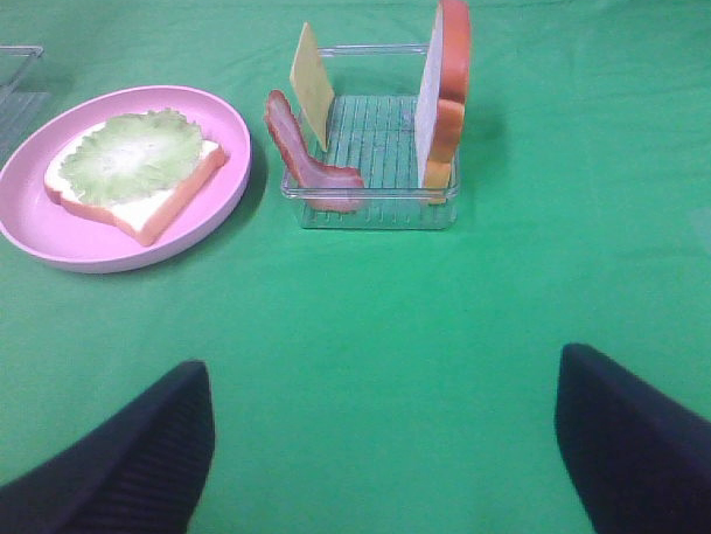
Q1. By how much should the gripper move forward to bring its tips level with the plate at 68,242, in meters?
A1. around 0.344 meters

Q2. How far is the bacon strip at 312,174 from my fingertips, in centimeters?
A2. around 36.5 centimeters

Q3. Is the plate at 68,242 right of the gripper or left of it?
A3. left

